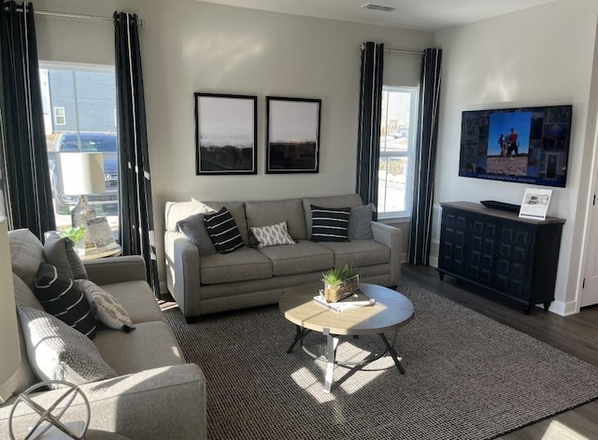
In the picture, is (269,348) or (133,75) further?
(133,75)

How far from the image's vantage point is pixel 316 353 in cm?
328

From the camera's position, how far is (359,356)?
324 centimetres

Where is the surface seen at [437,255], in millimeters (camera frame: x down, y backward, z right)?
(425, -5562, 1662)

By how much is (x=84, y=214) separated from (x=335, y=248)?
2202 mm

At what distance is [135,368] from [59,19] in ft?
10.3

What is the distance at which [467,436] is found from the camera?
2410mm

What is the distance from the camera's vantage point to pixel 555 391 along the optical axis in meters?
2.85

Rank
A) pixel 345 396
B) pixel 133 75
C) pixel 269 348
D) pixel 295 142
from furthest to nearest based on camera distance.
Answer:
pixel 295 142 > pixel 133 75 > pixel 269 348 > pixel 345 396

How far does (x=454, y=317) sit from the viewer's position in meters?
4.01

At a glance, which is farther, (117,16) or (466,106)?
(466,106)

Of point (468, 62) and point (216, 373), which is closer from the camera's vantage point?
point (216, 373)

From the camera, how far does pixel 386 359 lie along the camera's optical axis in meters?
3.22

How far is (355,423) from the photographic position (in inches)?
98.8

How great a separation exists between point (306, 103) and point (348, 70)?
62 cm

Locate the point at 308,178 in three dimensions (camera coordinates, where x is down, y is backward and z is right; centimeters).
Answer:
(-45, -510, 11)

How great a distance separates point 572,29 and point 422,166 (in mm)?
1988

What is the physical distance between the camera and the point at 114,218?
4.32m

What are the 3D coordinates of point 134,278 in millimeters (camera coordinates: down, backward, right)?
(425, -3357, -1192)

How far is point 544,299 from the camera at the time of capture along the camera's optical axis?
418cm

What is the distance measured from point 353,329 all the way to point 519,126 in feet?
9.37

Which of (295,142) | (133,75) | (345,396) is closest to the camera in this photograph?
(345,396)

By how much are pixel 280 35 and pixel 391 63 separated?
137cm
